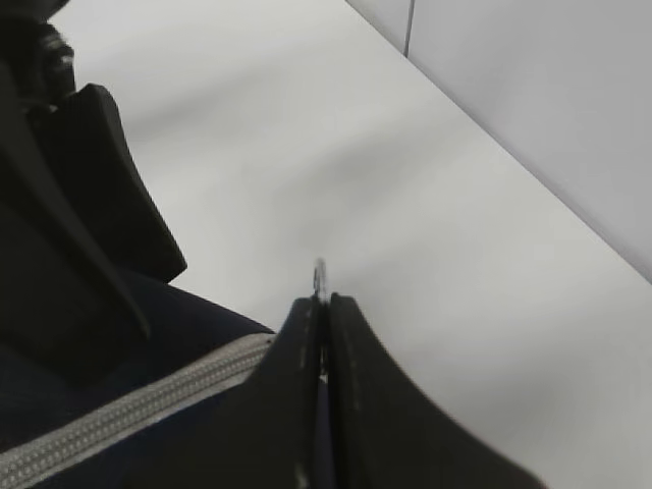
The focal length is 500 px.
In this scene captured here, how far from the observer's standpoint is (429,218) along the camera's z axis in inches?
14.85

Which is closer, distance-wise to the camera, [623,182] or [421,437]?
[421,437]

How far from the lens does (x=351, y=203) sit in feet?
1.281

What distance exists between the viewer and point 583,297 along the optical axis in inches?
13.26

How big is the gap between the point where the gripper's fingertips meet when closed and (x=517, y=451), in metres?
0.227

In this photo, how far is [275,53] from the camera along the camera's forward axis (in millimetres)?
487

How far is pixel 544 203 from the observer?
37.9cm

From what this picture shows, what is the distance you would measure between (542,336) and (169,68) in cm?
40.0

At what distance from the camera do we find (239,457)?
2.41 inches

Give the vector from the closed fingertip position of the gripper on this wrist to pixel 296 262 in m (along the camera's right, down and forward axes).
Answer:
(-0.022, 0.001, 0.247)

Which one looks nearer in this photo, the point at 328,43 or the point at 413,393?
the point at 413,393

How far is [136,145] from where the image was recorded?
1.431ft

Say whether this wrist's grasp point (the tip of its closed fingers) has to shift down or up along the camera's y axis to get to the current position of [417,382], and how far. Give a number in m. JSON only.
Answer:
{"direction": "down", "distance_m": 0.073}

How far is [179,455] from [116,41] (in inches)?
20.97

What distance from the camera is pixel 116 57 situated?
1.629 feet

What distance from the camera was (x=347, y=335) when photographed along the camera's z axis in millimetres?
96

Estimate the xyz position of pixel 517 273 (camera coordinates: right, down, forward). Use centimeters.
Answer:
(13.1, 3.3, 34.9)

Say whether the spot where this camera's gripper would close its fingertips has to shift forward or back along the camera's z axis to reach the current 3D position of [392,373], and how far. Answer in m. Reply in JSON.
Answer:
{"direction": "back", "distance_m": 0.037}

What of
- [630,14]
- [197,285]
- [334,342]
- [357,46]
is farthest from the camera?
[357,46]

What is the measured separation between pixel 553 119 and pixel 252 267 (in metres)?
0.238

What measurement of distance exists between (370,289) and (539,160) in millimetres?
164

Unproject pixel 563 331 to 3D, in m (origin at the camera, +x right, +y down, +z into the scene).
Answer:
(0.152, 0.068, 0.325)

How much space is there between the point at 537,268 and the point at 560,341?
53mm

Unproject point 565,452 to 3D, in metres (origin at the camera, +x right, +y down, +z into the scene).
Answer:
(0.136, 0.130, 0.288)

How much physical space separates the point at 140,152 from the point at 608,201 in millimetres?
366

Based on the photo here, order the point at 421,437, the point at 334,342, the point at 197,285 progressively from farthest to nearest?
the point at 197,285
the point at 334,342
the point at 421,437

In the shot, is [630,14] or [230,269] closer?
[630,14]
